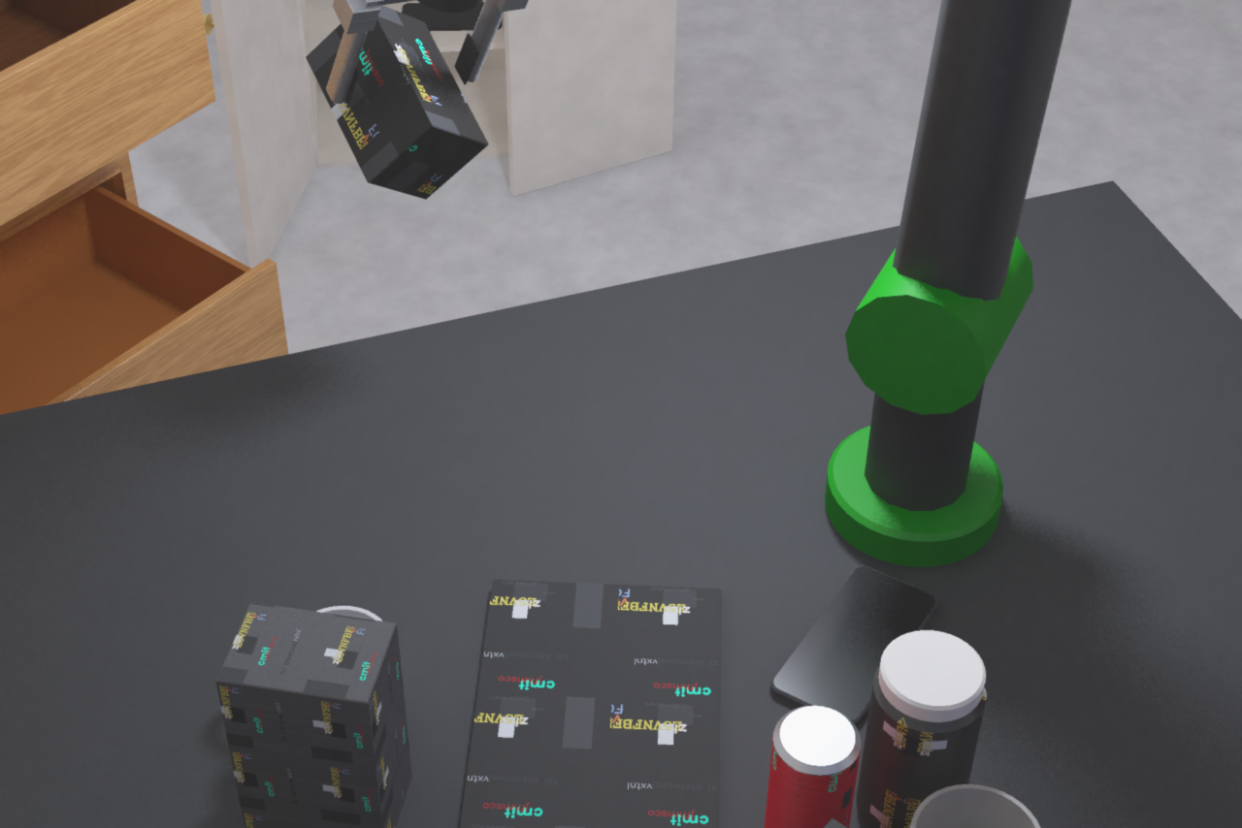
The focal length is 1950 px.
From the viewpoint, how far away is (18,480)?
5.007 ft

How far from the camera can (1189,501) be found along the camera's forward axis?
152.1 centimetres

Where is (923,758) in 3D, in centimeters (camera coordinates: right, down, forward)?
(18.7, 21.3, 120.9)

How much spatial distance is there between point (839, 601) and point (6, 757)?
594mm

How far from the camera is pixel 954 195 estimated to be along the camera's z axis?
1.269 meters

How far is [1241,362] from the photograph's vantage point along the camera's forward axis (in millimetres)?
1647

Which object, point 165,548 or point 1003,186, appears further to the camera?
point 165,548

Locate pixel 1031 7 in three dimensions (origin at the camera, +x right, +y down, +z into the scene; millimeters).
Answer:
(246, -244, 1170)

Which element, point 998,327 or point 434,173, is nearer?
point 998,327

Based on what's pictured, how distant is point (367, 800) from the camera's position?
4.036ft

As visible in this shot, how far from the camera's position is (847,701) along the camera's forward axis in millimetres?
1359

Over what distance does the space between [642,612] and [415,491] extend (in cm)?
22.1

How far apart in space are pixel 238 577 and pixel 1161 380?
0.771 meters

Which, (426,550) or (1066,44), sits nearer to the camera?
(426,550)

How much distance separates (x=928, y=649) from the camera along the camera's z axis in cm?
121.6

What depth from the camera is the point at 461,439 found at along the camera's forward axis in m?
1.566

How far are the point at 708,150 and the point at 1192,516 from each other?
1594 millimetres

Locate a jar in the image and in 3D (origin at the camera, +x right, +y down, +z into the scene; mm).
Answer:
(919, 725), at (182, 190, 1193)
